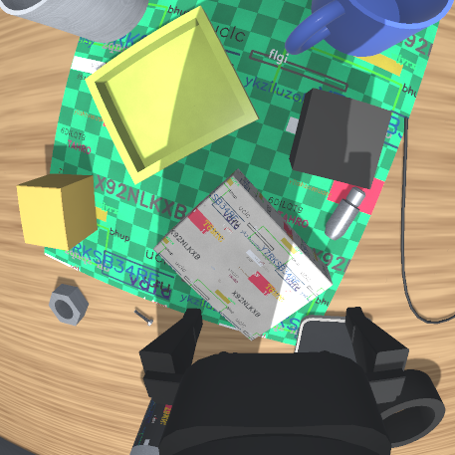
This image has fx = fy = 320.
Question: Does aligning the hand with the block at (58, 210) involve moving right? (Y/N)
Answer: N.

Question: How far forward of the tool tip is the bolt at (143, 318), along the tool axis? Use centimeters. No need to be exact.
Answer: 12 cm.

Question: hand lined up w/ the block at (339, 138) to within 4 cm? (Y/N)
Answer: N.

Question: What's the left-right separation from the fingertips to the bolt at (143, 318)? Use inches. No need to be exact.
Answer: Left: 5 in.

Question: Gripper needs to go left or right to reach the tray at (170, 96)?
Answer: Left.

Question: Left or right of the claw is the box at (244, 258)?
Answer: Left.

